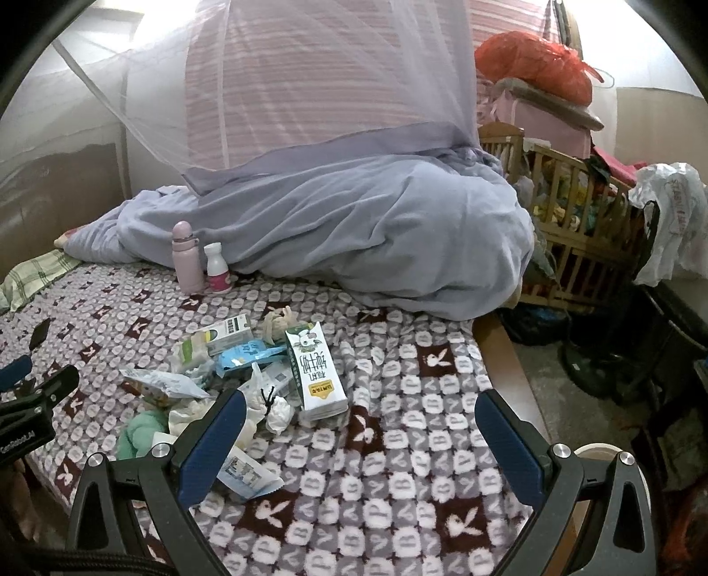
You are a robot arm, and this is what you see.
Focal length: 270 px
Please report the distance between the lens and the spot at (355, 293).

~49.3 cm

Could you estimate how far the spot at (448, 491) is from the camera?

~21.0 cm

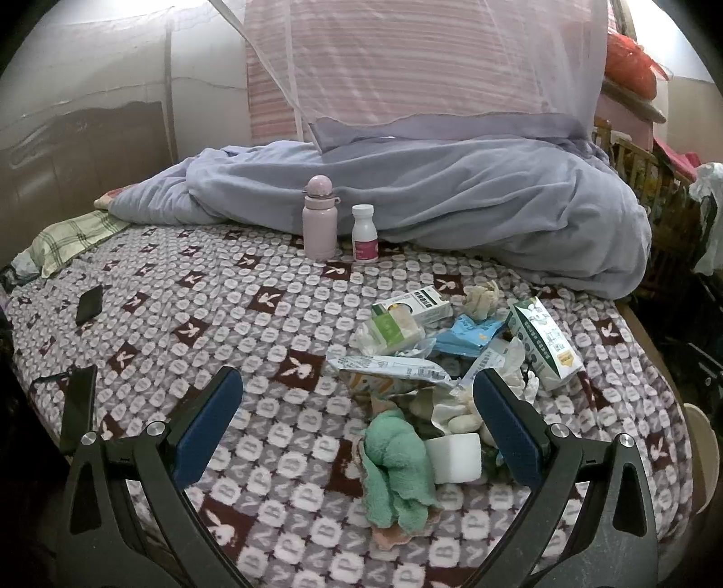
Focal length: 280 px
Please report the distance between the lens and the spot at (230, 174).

~63.6 cm

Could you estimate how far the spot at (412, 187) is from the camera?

~46.7 cm

